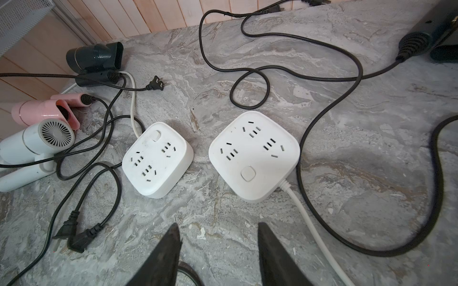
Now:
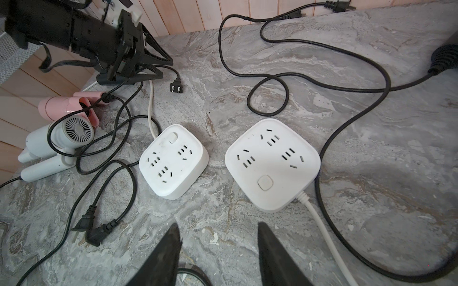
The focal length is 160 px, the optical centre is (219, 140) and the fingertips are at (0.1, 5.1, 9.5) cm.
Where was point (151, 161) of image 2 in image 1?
[134, 161]
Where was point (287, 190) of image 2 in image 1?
[269, 179]
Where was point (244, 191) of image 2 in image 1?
[229, 183]
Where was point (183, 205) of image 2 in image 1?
[169, 203]
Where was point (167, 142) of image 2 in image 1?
[150, 140]
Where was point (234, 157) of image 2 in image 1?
[218, 150]
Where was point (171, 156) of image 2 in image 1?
[154, 154]
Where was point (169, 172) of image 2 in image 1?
[152, 171]
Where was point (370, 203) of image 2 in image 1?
[347, 186]
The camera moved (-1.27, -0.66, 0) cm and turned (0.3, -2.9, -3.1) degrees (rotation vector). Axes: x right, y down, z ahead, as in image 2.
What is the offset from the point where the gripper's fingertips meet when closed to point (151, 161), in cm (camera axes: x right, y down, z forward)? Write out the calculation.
In image 1: (134, 161)
Lens distortion: small
Without the rotation = (134, 161) rotated by (-0.3, 2.9, 3.1) degrees = (143, 157)
Disparity in x = 143 - 151 = -8 px, too small to triangulate
Depth ≈ 26.2 cm
Right of the camera ≈ -11.1 cm
Down from the camera ≈ 3.2 cm
From the fingertips = (right, down, depth) - fingertips = (-11.1, 3.2, 26.2) - (0.1, 5.1, 9.5) = (-11.2, -1.9, 16.7) cm
Between the fingers? no
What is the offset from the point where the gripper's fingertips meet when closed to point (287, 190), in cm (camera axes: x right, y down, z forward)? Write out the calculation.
In image 1: (269, 179)
Lens distortion: small
Without the rotation = (269, 179) rotated by (-0.3, 2.9, 3.1) degrees = (276, 183)
Disparity in x = 276 - 287 = -11 px
Pixels from centre = 276 - 219 = 57 px
Depth = (focal length * move right - pixels from centre * move ahead) / disparity = (160 * (-1.27) - 57 * 0) / (-11) = (-203.2 - 0) / (-11) = -203.2 / (-11) = 18.5 cm
Right of the camera ≈ 7.9 cm
Down from the camera ≈ 5.3 cm
From the fingertips = (right, down, depth) - fingertips = (7.9, 5.3, 18.5) - (0.1, 5.1, 9.5) = (7.8, 0.2, 9.0) cm
Between the fingers? no
